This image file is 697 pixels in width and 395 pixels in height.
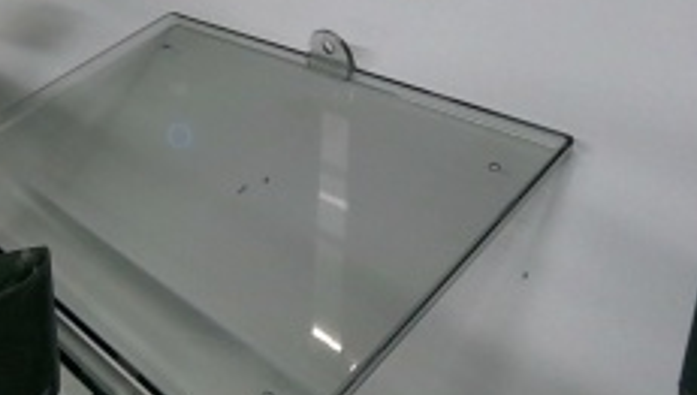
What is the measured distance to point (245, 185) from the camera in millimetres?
220

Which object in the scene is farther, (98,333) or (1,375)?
(98,333)

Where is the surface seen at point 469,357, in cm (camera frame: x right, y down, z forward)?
(3.0, 4.0, 16.5)

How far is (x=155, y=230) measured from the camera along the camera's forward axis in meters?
0.223

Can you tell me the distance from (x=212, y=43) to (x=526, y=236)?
0.511 feet

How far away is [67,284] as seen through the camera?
22.3 centimetres

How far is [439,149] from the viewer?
0.201 meters

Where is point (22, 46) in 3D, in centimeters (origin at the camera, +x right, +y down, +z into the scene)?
(-16.5, -7.6, 32.3)

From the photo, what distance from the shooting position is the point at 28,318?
0.075 meters

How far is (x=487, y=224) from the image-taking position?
7.17 inches

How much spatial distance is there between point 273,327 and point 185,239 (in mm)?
50

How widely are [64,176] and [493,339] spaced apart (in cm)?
18.0

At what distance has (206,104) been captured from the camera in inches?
9.80

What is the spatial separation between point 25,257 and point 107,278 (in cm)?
14.7

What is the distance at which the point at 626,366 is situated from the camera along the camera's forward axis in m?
0.152

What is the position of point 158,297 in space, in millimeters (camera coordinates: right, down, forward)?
(-61, 32, 207)

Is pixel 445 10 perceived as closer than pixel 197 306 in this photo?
No

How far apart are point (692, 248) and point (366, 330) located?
0.269ft

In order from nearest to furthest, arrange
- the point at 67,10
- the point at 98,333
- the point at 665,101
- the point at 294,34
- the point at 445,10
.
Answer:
1. the point at 665,101
2. the point at 98,333
3. the point at 445,10
4. the point at 294,34
5. the point at 67,10

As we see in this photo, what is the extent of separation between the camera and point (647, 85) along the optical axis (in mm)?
190

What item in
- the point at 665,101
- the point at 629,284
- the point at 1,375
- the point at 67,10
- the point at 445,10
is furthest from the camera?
the point at 67,10

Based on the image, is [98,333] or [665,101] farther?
[98,333]

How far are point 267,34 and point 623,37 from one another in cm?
12.8
